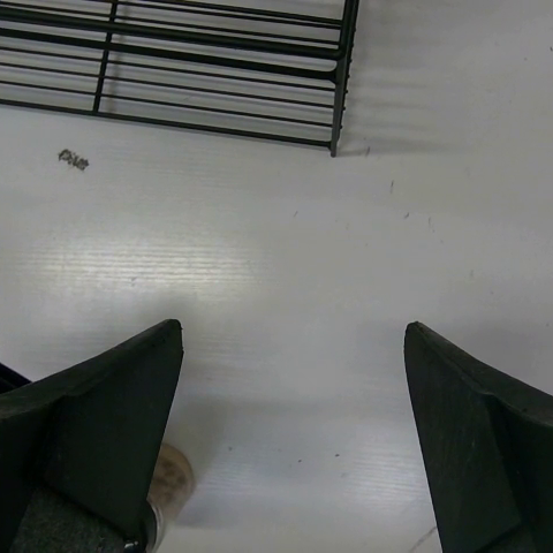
Measured left/right from the fingertips, the rack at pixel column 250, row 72 sits 0.048 metres to the left.
Counting only the direction the gripper points, the rack is ahead of the jaw tips by 0.311 metres.
